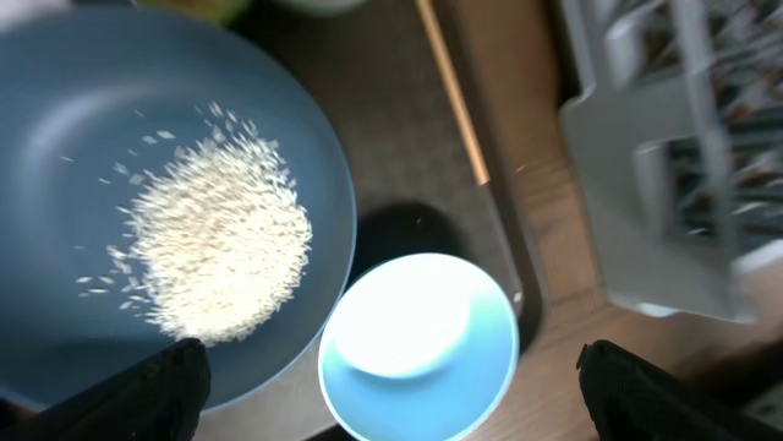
Operator: With pixel columns counted from the left edge, is the rice's column minus the centre column negative or positive?
Robot: Negative.
Operator: Is it false that the rice sits right of the photo's centre?
Robot: Yes.
